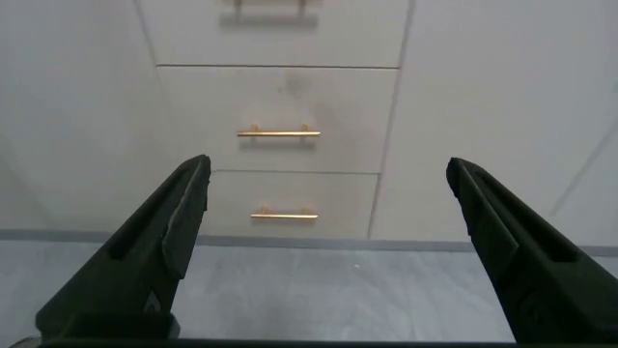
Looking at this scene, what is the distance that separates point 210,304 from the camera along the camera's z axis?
75.0 cm

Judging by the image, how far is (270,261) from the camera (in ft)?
2.72

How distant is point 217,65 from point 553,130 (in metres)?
0.63

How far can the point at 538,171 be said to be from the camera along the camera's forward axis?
66.1 centimetres

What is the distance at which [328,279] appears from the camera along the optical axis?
787 mm

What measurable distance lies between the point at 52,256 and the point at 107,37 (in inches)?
27.11

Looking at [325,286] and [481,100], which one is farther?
[325,286]

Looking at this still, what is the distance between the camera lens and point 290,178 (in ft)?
2.30

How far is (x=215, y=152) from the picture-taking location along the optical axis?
0.66m

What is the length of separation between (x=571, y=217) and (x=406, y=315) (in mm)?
467

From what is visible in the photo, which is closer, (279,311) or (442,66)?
(442,66)

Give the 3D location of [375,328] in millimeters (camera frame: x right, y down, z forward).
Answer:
(150, 345, 698)

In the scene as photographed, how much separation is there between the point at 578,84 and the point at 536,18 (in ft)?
0.52

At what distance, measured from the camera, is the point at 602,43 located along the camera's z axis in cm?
48.7

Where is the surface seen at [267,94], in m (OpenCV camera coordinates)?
(-0.071, -0.142, 0.566)

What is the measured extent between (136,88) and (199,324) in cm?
52.4

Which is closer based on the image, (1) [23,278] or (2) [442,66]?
(2) [442,66]

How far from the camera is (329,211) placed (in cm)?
77.4

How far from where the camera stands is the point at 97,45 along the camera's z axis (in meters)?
0.52

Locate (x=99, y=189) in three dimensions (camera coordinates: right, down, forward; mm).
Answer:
(-512, 41, 772)

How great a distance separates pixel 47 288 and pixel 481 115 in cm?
108.2
